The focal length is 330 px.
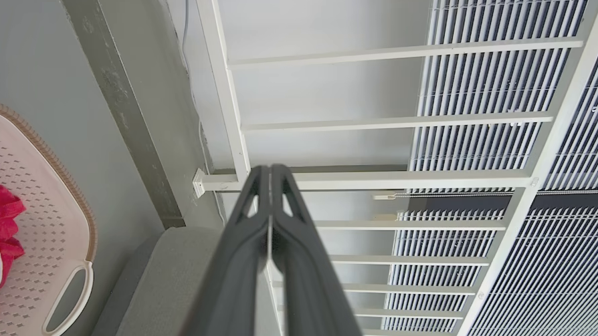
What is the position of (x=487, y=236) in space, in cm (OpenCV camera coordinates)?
(62.9, 22.7, 117.5)

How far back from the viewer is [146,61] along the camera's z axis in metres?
0.722

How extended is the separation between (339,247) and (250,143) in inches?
22.05

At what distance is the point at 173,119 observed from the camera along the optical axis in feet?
2.841

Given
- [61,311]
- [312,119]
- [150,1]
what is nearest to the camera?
[61,311]

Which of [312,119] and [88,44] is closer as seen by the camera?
[88,44]

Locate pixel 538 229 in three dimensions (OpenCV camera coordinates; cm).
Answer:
(78.5, 20.2, 116.4)

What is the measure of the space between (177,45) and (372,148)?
719mm

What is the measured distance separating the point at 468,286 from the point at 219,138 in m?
1.078

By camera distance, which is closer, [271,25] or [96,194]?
[96,194]

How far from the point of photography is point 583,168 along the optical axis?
1057 mm

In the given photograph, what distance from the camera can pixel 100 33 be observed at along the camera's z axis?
0.583 meters

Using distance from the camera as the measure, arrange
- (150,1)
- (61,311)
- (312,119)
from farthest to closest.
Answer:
(312,119) → (150,1) → (61,311)

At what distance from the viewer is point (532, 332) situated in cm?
151.1

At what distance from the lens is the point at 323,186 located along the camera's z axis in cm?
101.2

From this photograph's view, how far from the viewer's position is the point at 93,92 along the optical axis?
0.637 m

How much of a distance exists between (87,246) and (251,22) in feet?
2.476

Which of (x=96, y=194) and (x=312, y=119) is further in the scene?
(x=312, y=119)

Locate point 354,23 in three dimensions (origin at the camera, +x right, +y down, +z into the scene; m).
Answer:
(0.155, -0.413, 0.938)

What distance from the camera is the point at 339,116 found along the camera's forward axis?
1121 mm

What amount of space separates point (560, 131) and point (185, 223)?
100.6cm

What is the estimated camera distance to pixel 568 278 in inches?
51.00

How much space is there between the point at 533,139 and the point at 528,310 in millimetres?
870
